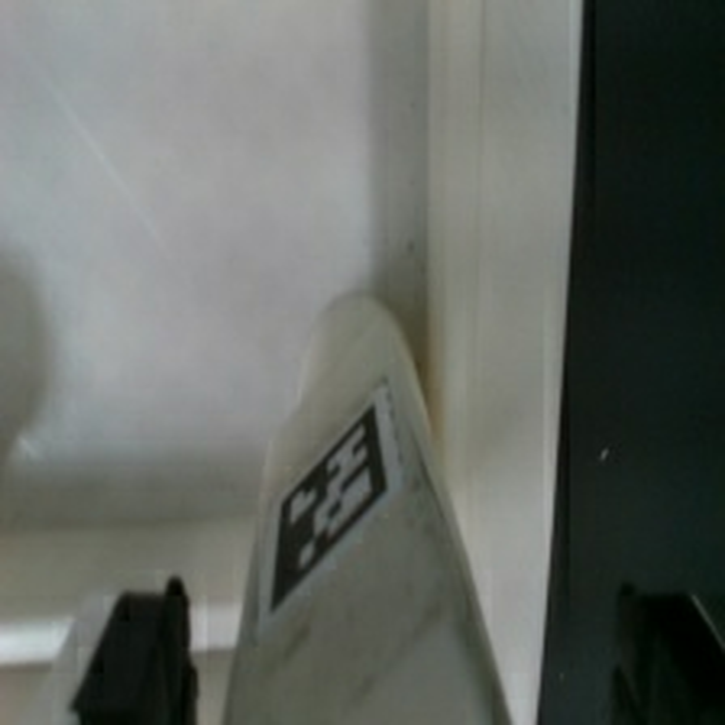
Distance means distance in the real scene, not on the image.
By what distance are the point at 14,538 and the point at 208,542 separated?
52mm

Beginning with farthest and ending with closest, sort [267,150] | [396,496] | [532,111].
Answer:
[267,150] → [532,111] → [396,496]

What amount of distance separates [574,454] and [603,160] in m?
0.048

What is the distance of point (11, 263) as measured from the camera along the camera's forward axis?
125 mm

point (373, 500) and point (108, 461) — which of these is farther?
point (108, 461)

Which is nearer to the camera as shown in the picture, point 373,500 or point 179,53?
point 373,500

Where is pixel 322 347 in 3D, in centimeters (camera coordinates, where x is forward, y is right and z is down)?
(12.6, -1.1, -0.1)

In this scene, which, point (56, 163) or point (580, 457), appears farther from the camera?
point (580, 457)

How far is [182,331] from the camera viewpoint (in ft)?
0.430

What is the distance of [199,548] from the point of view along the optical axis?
0.131 metres

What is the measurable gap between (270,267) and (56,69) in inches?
2.15

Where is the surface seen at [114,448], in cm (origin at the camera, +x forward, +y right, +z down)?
(13.4, -6.6, 1.3)

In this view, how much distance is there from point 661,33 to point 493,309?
0.066 m

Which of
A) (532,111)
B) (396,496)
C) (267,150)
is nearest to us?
(396,496)

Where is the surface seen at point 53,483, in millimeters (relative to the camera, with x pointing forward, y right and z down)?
(134, -82, 19)

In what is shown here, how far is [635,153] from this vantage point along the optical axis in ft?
0.448

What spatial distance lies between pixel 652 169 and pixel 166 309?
129 millimetres

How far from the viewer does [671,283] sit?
5.67 inches

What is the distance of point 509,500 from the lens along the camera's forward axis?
120 millimetres

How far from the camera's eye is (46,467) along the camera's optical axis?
0.438ft

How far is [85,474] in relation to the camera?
0.441ft

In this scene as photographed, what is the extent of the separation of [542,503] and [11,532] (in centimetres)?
13.6

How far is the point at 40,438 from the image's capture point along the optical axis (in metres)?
0.132
